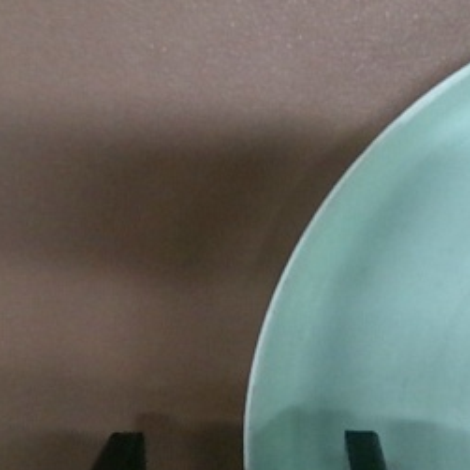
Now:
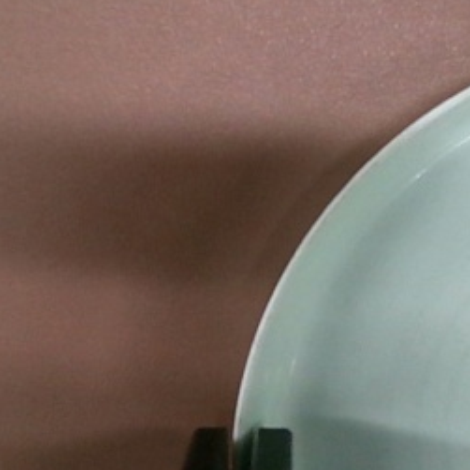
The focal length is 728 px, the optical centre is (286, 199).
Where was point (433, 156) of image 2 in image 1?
[456, 123]
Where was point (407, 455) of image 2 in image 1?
[422, 433]
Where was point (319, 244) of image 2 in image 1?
[337, 211]
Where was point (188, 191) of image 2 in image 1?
[202, 156]
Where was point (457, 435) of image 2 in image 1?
out of view
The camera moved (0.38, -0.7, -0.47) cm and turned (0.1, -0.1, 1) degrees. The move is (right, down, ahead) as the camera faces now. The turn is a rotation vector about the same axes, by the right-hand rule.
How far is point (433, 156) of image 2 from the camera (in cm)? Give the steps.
In image 1: (456, 123)
Lens distortion: small
Without the rotation = (456, 123) rotated by (-0.1, 0.1, -1) degrees = (456, 121)
Shift in y = 121 - 156 = -35 px
Pixels from centre = 121 - 199 = -78 px
Depth = (focal length × move down - pixels from centre × move ahead) / shift = (728 × (-0.7) - (-78) × (-0.47)) / (-35) = (-509.6 - 36.66) / (-35) = -546.26 / (-35) = 15.6 cm
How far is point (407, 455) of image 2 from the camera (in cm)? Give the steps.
In image 1: (422, 433)
Lens distortion: small
Without the rotation = (422, 433) rotated by (-0.1, 0.1, -1) degrees = (427, 432)
Shift in y = 432 - 455 = -23 px
Pixels from centre = 432 - 199 = 233 px
Depth = (focal length × move down - pixels from centre × move ahead) / shift = (728 × (-0.7) - 233 × (-0.47)) / (-23) = (-509.6 - (-109.51)) / (-23) = -400.09 / (-23) = 17.4 cm
